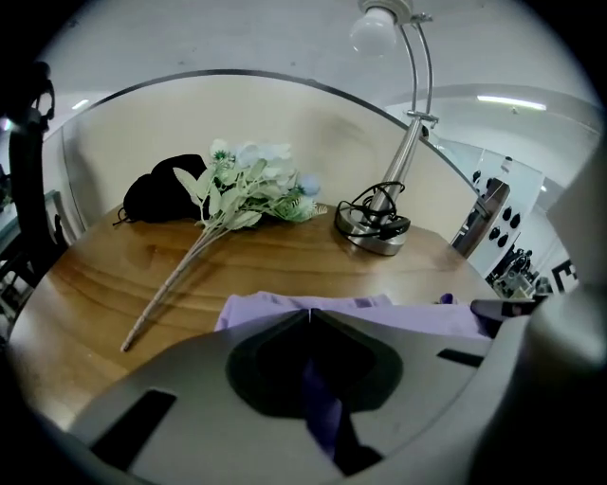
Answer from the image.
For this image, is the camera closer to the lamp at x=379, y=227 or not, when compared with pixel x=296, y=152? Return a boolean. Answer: True
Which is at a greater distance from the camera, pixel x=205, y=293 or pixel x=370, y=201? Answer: Pixel x=370, y=201 is further away.
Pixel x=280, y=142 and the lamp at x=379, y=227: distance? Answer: Close to 26cm.
